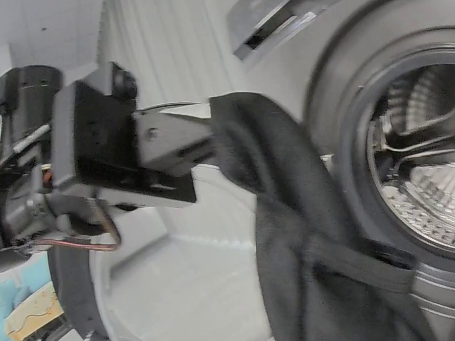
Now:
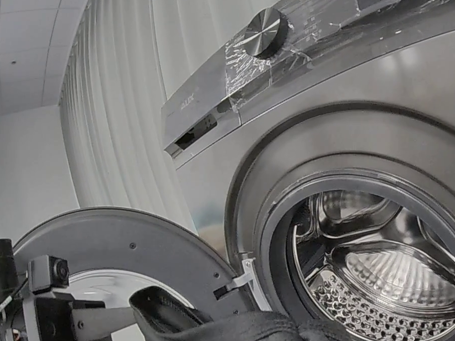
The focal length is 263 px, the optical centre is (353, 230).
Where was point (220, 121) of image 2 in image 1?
[298, 11]
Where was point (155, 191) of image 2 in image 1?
hidden
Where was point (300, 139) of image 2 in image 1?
[391, 17]
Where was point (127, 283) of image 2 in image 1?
[204, 175]
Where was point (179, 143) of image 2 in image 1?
[249, 44]
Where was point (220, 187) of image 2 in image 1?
[297, 80]
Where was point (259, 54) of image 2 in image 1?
out of view
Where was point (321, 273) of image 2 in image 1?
[384, 189]
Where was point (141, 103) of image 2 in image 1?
[187, 39]
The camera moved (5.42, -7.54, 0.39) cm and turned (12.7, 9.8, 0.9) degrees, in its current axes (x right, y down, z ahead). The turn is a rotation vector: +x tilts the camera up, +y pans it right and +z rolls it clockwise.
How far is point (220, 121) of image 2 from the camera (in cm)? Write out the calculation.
In image 1: (298, 11)
Lens distortion: too large to triangulate
Depth ≈ 32.6 cm
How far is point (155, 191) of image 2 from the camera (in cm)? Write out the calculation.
In image 1: hidden, so can't triangulate
Depth ≈ 125.5 cm
